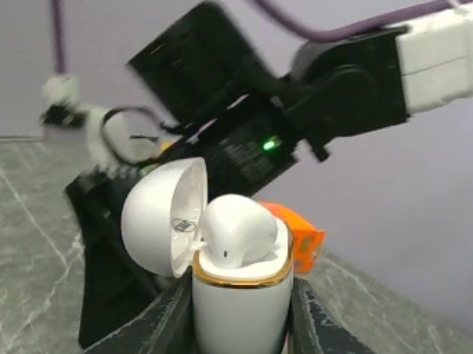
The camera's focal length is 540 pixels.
Q: Tell me how wide the white earbud seen at (238, 227) is. (Unit: centimeters) Number only.
A: 1.7
Q: The glossy white egg-shaped charging case seen at (241, 303) and the white earbud seen at (238, 227): distance? (Unit: centimeters) Number only.
A: 1.6
Q: What distance separates the white earbud seen at (238, 227) from the camera? (Unit: centimeters) Number only.
A: 11.7
